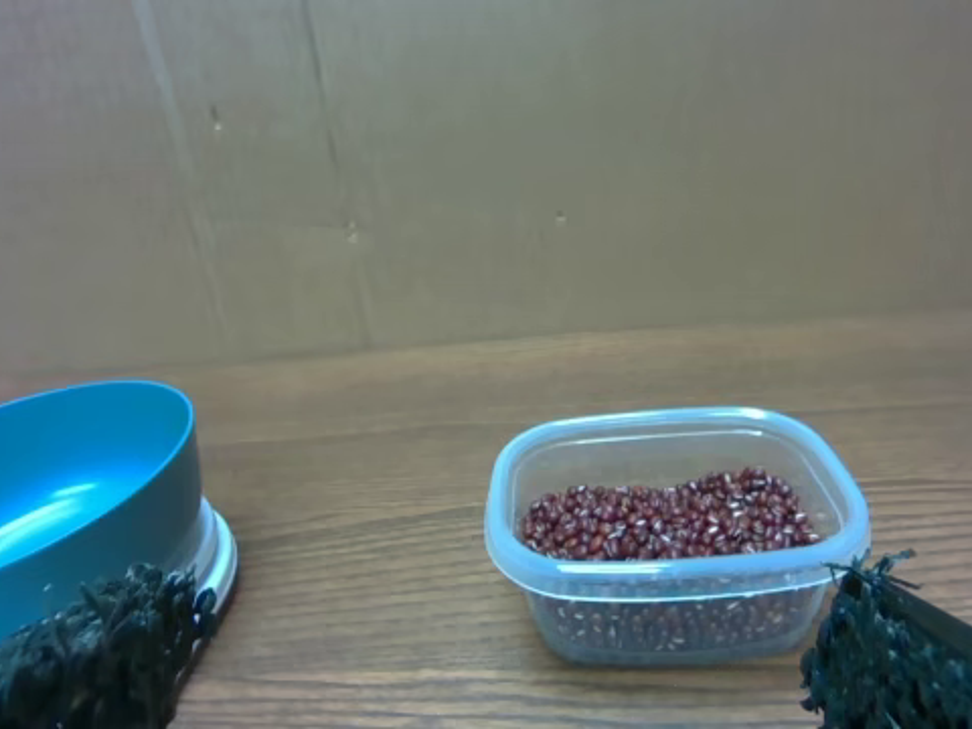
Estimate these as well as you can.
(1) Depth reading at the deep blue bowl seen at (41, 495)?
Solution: 371 mm
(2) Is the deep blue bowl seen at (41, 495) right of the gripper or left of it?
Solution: left
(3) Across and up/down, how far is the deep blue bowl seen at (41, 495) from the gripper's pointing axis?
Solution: left by 271 mm, down by 152 mm
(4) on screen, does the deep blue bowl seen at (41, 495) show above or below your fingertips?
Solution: above
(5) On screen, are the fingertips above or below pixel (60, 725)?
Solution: above
